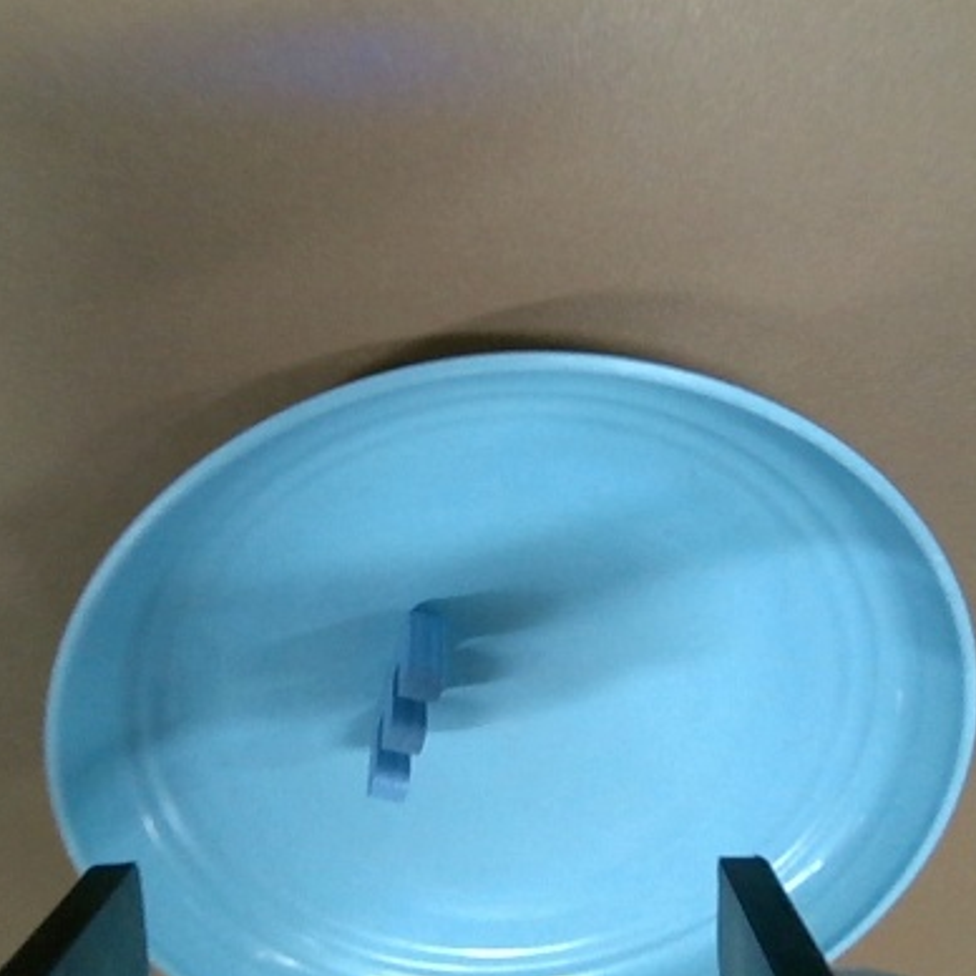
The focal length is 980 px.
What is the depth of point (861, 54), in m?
0.17
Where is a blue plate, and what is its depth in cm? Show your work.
Position in the image: (703, 647)
Endpoints: (49, 714), (974, 714)
Span in the image = 974 - 49 = 925 px
Actual span ~ 19.1 cm
Depth = focal length * actual span / span in the image = 980 * 19.1 / 925 = 20.2 cm
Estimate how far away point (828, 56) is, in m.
0.17
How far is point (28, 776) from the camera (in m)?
0.23
